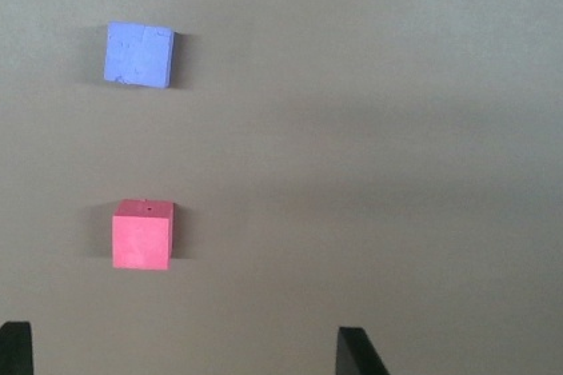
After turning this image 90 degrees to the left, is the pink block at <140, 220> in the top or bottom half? Bottom
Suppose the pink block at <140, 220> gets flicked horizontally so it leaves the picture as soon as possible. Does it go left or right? Left
